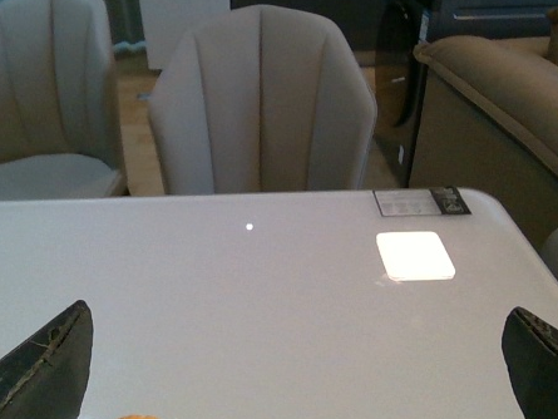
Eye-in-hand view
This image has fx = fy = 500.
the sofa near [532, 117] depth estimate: 1.27 meters
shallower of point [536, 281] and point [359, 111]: point [536, 281]
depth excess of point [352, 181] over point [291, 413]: 0.63 meters
